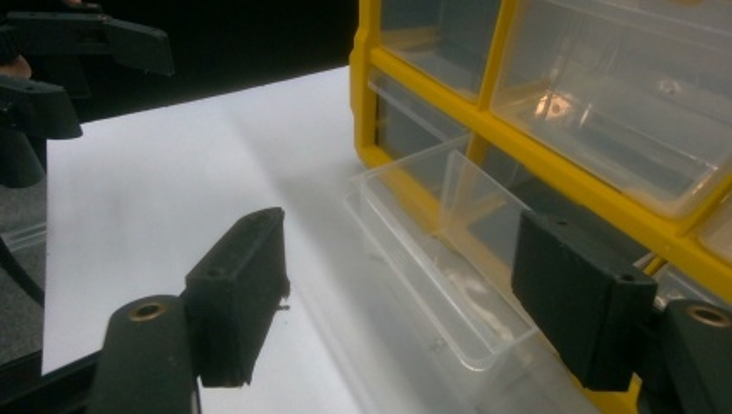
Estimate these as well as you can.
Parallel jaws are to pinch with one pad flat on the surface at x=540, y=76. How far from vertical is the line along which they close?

About 85°

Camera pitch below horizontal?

About 44°

